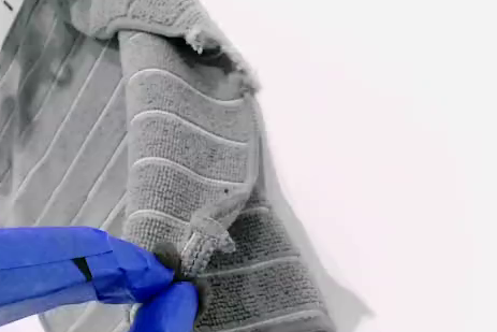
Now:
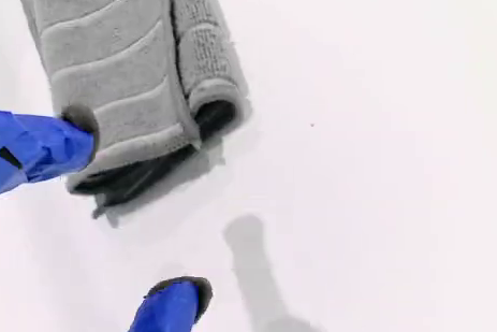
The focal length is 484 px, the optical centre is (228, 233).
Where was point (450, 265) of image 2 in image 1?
out of view
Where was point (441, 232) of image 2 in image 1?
out of view
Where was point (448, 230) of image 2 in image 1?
out of view
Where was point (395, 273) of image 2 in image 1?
out of view
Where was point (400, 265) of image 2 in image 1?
out of view
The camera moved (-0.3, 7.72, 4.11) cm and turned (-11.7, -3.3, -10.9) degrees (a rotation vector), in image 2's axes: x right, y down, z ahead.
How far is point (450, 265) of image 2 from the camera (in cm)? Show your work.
Match in image 1: out of view, so can't triangulate
Depth by eye: about 15.7 cm
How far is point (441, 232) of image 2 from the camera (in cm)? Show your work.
Match in image 1: out of view, so can't triangulate
Depth by eye: about 15.8 cm
